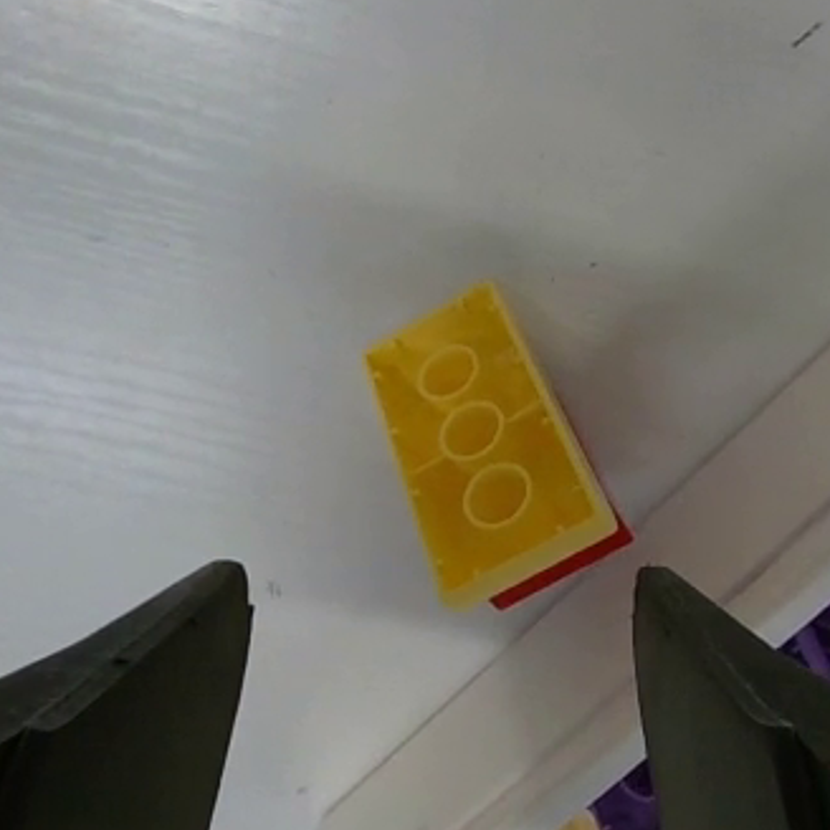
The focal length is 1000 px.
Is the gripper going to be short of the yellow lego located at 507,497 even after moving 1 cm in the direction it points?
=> yes
